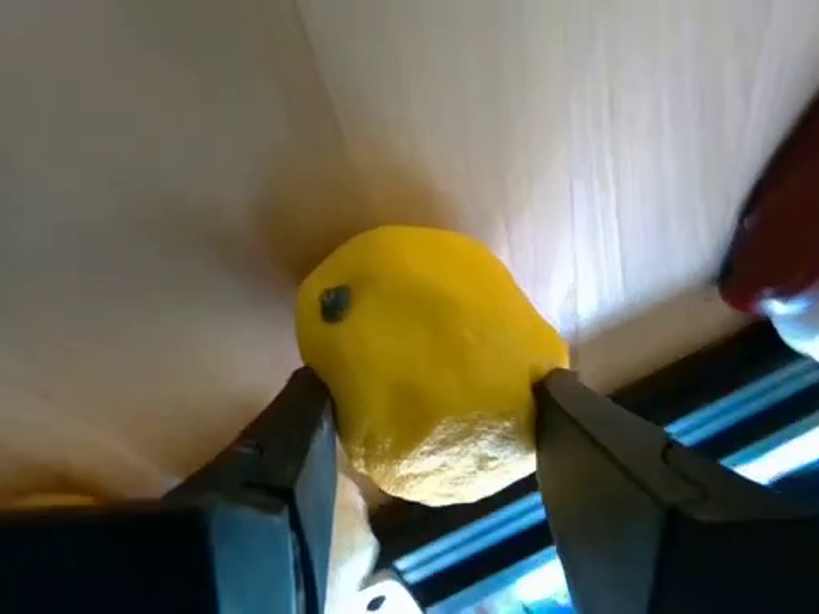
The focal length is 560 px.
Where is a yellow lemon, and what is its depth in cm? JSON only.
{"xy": [427, 362], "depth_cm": 9.6}
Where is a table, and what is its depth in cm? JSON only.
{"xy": [89, 203], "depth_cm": 9.4}
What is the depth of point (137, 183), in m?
0.09
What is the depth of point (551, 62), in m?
0.11
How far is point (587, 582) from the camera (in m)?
0.08
